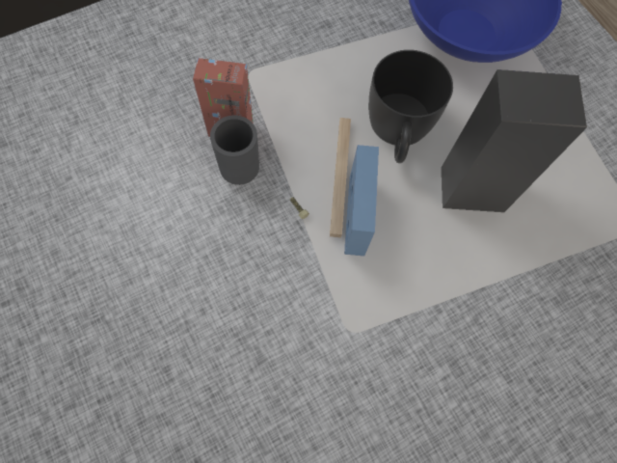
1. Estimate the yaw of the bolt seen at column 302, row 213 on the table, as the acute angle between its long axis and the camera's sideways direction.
54°
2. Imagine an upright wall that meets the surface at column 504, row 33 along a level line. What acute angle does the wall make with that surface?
50°
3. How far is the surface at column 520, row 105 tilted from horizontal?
0°
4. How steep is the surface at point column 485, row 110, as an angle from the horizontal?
90°
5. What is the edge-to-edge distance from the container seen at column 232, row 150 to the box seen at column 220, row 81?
1 centimetre
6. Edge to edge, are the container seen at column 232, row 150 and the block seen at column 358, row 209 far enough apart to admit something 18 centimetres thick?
No
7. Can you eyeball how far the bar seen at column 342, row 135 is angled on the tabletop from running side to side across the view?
85°
